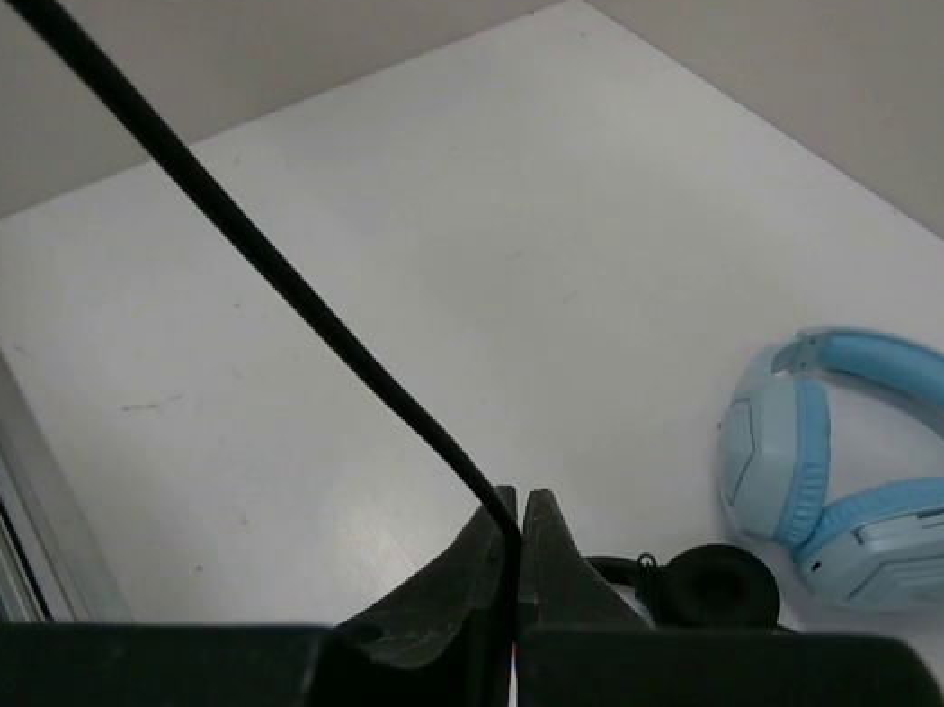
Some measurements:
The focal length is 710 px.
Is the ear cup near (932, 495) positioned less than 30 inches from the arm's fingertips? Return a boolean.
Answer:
true
